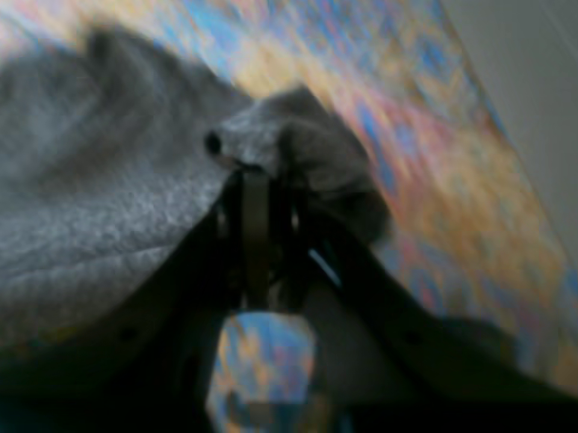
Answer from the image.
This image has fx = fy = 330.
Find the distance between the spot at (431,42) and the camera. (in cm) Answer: 25.9 centimetres, roughly.
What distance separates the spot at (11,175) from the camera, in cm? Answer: 21.8 centimetres.
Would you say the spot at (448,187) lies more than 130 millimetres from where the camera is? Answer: Yes.
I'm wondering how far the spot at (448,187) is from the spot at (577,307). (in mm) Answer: My estimate is 94 millimetres.
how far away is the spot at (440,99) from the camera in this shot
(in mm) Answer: I'd say 241 millimetres.
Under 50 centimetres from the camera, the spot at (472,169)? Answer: Yes.
